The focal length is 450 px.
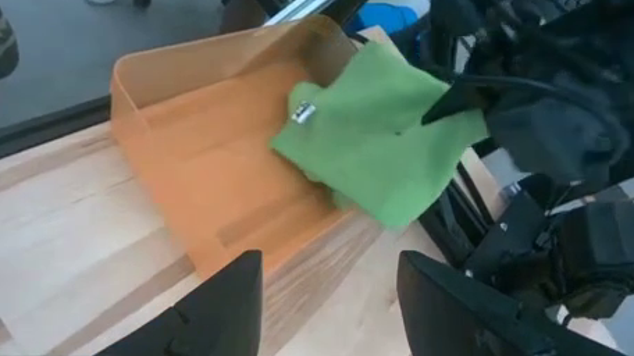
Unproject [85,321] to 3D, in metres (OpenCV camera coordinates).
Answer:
(-0.155, 0.096, 0.288)

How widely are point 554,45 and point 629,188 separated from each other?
2.070 feet

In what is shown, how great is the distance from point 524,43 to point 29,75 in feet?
4.26

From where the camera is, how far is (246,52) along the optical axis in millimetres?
430

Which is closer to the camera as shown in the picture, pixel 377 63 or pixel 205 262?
pixel 205 262

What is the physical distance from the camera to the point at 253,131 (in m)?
0.44

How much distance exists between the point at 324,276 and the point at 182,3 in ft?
4.94

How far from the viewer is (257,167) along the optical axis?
422mm

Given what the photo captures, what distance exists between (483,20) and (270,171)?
0.23 m

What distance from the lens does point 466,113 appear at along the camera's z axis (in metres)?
0.34

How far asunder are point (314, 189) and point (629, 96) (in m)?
0.26

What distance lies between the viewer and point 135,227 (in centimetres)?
33.4

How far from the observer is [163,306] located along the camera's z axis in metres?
0.32

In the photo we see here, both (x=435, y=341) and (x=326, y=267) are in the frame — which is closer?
(x=435, y=341)

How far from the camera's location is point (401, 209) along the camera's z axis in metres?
0.37

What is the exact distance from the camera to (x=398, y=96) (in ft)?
1.29

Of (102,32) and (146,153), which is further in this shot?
(102,32)

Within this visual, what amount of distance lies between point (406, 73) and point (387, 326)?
0.764ft

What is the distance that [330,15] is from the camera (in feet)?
1.56

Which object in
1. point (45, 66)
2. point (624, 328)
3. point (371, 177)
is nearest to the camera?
point (371, 177)

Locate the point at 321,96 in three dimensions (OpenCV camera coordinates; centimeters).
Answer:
(0.4, -7.8, 43.4)

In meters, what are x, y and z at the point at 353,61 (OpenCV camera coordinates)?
(0.033, -0.108, 0.425)

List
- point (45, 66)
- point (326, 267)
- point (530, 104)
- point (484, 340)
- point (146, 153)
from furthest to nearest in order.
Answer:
point (45, 66) > point (326, 267) > point (146, 153) > point (530, 104) > point (484, 340)
